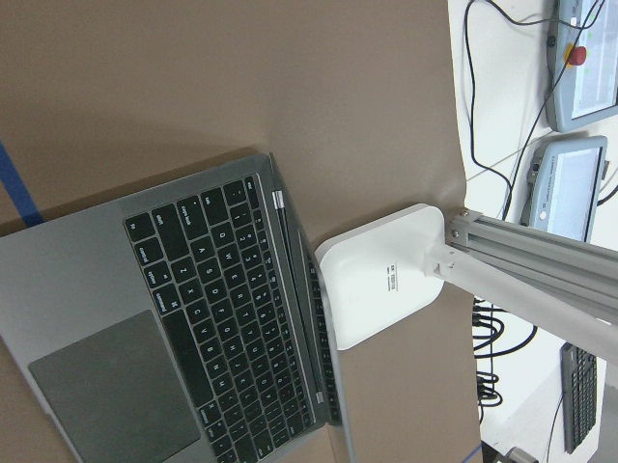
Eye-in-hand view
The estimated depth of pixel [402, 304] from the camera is 48.4 cm.
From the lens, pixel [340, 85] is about 38.6 cm away.
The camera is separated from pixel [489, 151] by 70.2 cm.
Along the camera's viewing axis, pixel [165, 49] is 30.0 cm out.
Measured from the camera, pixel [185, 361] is 36.4 cm away.
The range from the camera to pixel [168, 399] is 36.4 cm.
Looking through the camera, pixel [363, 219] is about 44.4 cm away.
